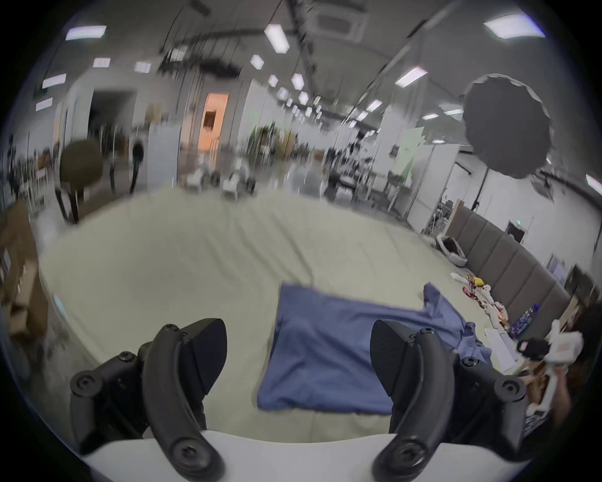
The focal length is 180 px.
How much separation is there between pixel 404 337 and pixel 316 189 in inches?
158.88

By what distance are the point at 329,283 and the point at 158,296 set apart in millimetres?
419

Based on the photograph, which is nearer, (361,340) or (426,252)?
(361,340)

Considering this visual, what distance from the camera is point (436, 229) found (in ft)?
11.619

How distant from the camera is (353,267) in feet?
1.858

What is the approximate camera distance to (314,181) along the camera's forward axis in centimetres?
454.2

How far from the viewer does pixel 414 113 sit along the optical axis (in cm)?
436.2

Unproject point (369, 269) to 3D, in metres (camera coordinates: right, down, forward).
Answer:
(0.238, 0.097, 0.585)

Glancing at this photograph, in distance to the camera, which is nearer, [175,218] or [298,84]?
[175,218]

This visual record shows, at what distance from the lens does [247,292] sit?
14.81 inches

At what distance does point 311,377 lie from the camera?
24.2 centimetres

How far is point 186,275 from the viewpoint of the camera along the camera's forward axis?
36.0 centimetres

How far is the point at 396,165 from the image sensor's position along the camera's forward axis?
12.622 feet

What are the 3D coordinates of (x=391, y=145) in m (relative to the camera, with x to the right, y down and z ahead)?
(3.068, -3.267, 5.050)

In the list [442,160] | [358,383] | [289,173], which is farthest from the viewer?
[289,173]

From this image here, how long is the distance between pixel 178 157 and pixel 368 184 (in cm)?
416.2

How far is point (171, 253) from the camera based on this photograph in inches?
15.84

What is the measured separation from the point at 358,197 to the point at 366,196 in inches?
8.22

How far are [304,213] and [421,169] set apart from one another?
3.686 metres

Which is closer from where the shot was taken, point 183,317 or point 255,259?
point 183,317

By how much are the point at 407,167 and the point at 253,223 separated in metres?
4.038

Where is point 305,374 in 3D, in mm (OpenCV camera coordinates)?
(8, 223, 245)

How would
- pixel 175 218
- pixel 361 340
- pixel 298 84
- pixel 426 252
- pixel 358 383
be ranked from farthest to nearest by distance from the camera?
1. pixel 298 84
2. pixel 426 252
3. pixel 175 218
4. pixel 361 340
5. pixel 358 383
